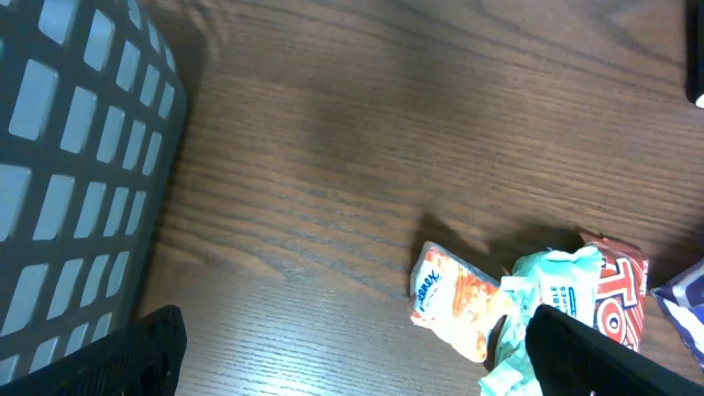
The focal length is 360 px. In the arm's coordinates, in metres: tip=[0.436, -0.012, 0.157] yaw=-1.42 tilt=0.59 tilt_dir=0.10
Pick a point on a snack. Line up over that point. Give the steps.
Snack: at (458, 298)
Spot straight below the gripper: (345, 276)
Gap right in the picture ≈ 0.068 m
Gap up in the picture ≈ -0.010 m
Picture right, in the arm's axes = (cos(yaw), sin(yaw)) = (cos(-1.42), sin(-1.42)) = (0.150, -0.989)
Picture up, in the arm's axes = (-sin(yaw), cos(yaw)) = (0.989, 0.150)
Move = gap right × picture right + gap up × picture up = 0.068 × (0.150, -0.989) + (-0.010) × (0.989, 0.150) = (0.000, -0.069) m
New position = tip + move = (0.436, -0.012) + (0.000, -0.069) = (0.436, -0.081) m
Distance to move = √(0.000² + (-0.069)²) = 0.069 m
Lined up already (within 0.02 m)? 0.069 ≥ 0.02, so no
